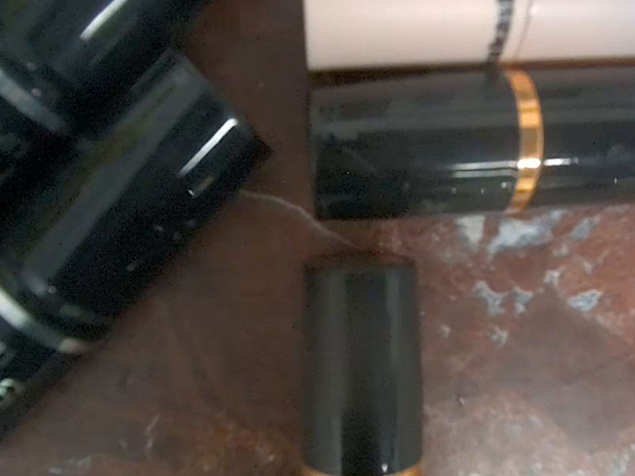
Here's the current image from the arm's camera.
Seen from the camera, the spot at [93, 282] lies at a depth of 75 millimetres.
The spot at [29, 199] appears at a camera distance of 76 millimetres.
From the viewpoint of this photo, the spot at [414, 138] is 74 millimetres away.
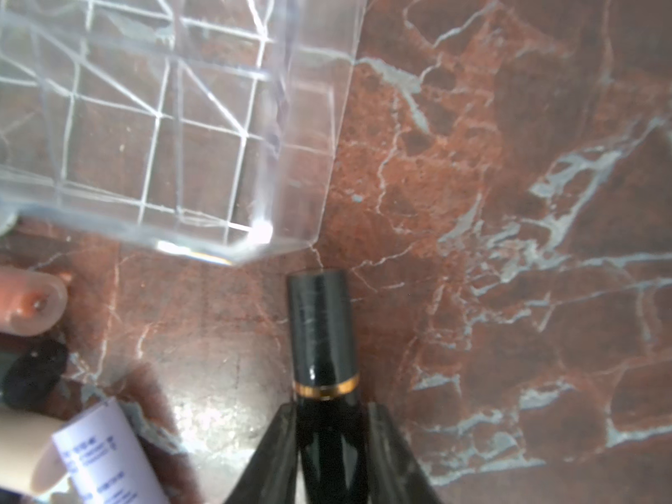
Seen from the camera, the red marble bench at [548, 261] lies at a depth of 96 millimetres.
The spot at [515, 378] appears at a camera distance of 97 millimetres.
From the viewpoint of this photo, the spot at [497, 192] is 95 millimetres away.
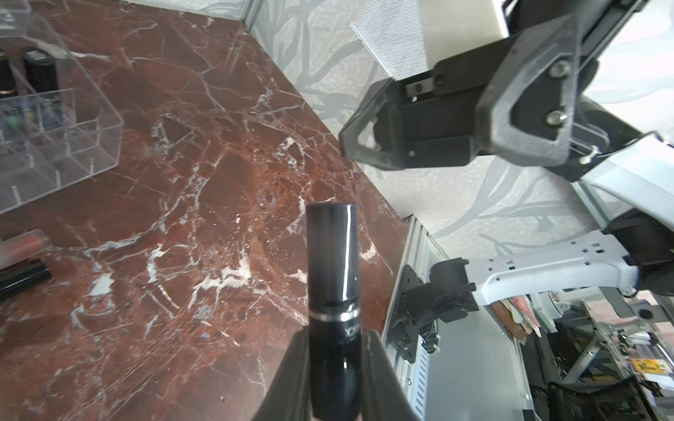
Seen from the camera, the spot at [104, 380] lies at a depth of 201 millimetres.
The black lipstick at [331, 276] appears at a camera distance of 80 millimetres.
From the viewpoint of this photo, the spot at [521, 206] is 640 millimetres away.
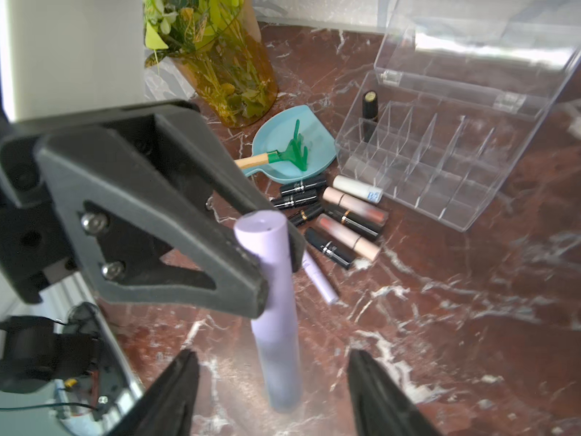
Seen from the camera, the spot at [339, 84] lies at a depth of 463 millimetres.
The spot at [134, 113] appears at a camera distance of 97 millimetres.
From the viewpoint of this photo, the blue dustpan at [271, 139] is 462 millimetres away.
